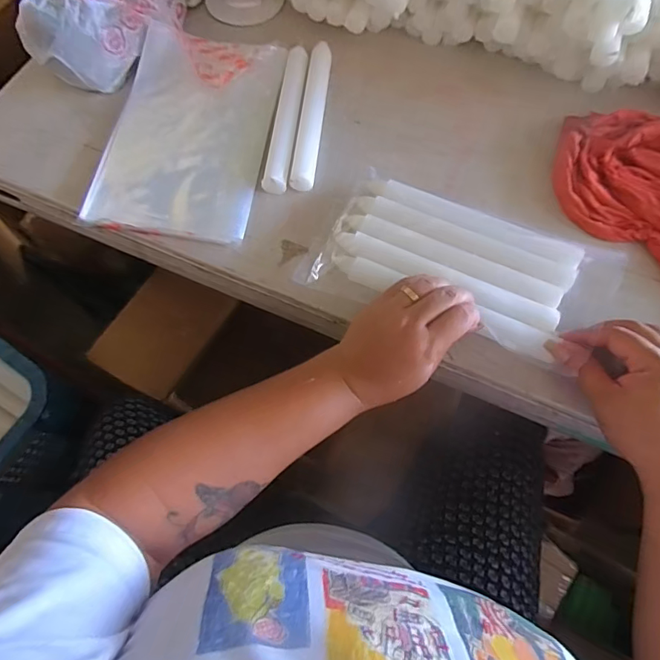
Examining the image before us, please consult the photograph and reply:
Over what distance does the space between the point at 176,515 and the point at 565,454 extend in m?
0.68

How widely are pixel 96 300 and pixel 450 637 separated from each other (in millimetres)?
853

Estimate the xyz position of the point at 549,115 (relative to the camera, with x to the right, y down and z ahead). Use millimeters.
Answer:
(231, -227, 490)

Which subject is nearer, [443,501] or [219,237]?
[219,237]

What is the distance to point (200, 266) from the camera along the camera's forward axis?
44.4 cm

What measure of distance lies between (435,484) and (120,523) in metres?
0.35

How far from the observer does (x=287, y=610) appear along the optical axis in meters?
0.23

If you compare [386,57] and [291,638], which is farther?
[386,57]

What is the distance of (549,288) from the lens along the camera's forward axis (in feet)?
1.28

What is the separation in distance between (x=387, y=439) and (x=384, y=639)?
1.671ft

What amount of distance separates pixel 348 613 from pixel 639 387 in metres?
0.25

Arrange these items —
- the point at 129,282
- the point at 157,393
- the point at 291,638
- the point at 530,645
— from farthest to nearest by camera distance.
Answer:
the point at 129,282 → the point at 157,393 → the point at 530,645 → the point at 291,638

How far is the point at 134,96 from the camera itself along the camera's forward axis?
1.670 ft

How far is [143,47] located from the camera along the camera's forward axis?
519 mm

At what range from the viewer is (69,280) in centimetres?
92.2

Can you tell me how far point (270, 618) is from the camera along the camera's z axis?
0.22 metres

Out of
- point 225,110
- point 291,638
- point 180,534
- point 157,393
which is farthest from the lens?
point 157,393

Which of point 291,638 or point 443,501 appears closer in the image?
point 291,638

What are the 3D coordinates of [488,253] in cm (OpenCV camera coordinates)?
(13.6, -6.6, 39.8)

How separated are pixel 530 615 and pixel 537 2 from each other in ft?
1.93

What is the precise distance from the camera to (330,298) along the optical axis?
414 mm

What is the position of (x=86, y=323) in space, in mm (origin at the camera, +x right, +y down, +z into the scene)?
(-476, -12, 908)

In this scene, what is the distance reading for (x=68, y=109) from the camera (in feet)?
1.66
